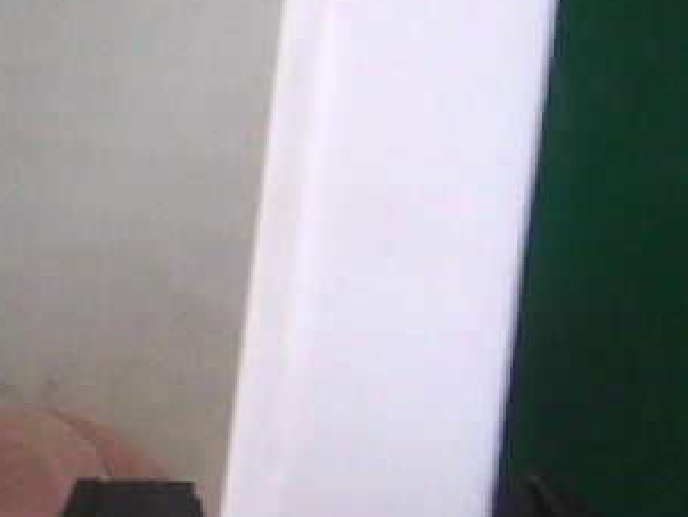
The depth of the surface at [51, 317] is 12.0 inches.
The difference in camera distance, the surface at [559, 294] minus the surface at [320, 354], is 10.3 inches.
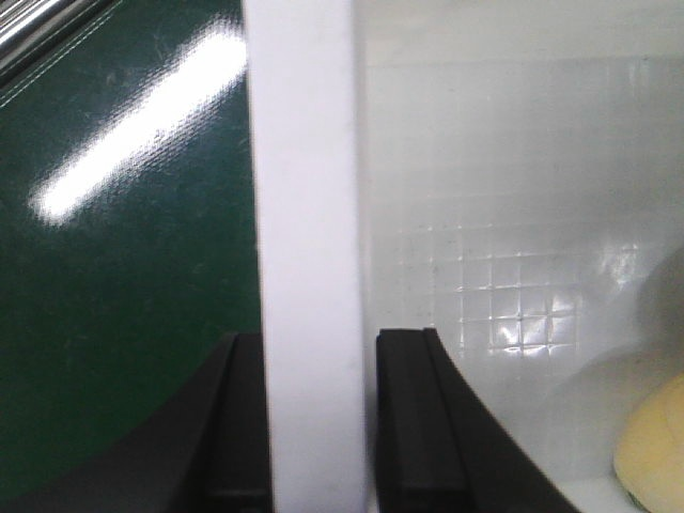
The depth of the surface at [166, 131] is 15.3 inches.
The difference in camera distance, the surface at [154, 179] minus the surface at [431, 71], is 3.3 inches.
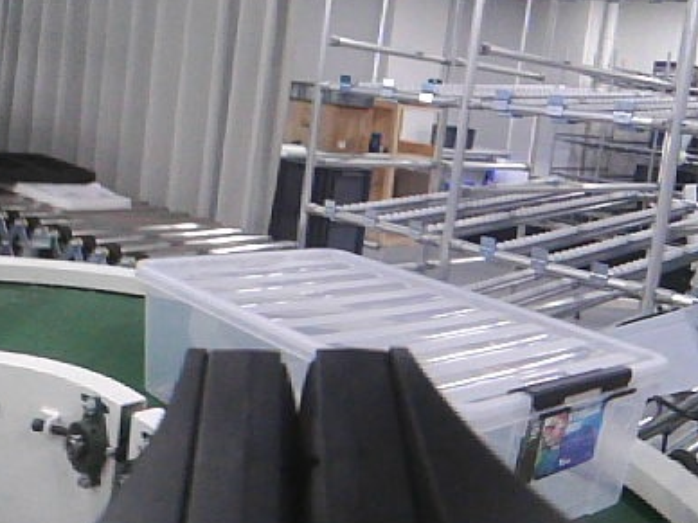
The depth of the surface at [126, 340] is 57.6 inches.
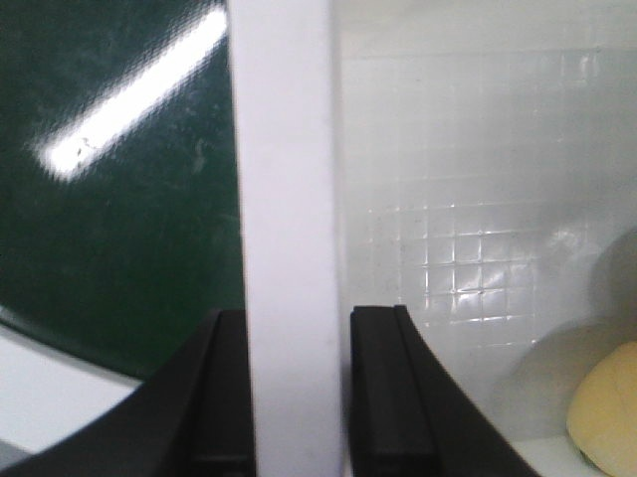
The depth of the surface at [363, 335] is 3.9 inches.
